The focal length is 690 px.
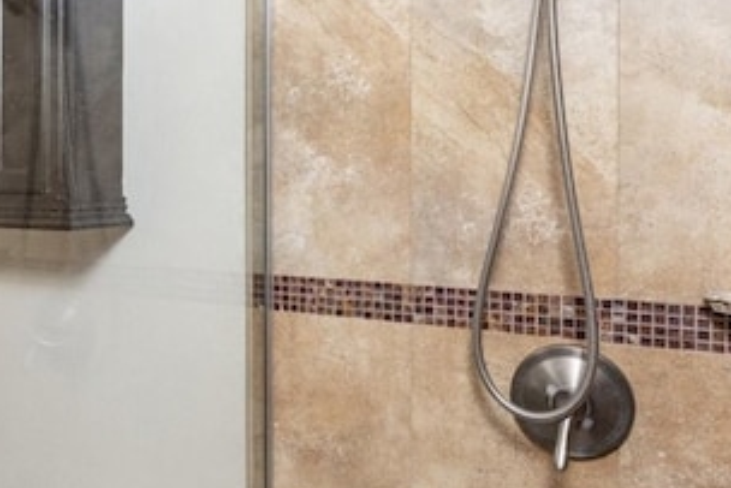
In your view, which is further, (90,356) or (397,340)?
(397,340)

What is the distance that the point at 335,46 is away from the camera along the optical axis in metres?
1.29

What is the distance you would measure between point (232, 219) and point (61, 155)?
41cm

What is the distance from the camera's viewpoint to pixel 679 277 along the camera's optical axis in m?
1.17

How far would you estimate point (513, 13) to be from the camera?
120 cm

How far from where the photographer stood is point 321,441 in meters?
1.34

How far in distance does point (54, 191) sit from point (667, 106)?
0.93 m

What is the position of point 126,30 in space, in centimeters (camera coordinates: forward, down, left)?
(107, -35, 39)

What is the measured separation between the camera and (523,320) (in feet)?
4.04

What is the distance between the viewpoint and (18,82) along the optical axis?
0.90 metres

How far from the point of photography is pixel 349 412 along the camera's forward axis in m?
1.32

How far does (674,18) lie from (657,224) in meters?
0.31

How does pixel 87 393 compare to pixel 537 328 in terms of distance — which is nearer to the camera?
pixel 87 393

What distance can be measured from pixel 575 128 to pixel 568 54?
0.12 meters

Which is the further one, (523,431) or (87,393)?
(523,431)

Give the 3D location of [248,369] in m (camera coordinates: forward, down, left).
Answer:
(1.37, 0.25, 0.24)

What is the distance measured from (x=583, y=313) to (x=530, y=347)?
10 centimetres

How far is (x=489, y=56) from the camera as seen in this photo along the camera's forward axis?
1.21 meters

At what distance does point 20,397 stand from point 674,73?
42.3 inches

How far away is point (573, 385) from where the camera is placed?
3.93ft

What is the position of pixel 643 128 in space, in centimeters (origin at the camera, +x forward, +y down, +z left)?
(117, -18, -41)
